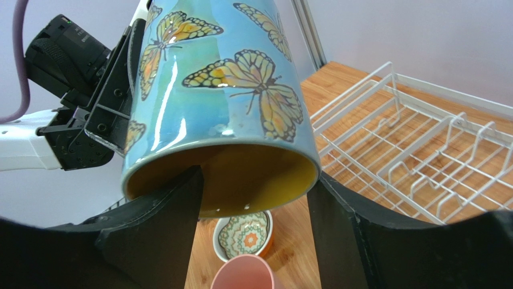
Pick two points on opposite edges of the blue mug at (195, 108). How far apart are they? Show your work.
Physical span ≈ 7.3 cm
Endpoints: (132, 108), (305, 108)
Span in pixels = 305 − 132 = 173 px
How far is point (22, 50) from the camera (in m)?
0.246
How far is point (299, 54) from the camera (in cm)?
81.5
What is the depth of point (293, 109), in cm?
10.3
